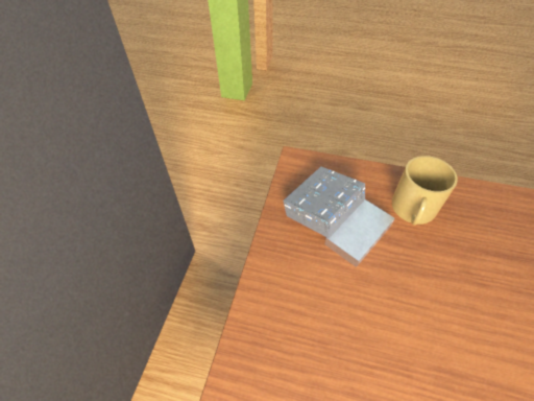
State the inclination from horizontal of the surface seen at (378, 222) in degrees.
0

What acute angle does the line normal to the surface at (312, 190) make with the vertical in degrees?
15

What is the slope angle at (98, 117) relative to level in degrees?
90

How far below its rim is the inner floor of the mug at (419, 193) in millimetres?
97

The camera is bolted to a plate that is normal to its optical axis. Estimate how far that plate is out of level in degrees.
37

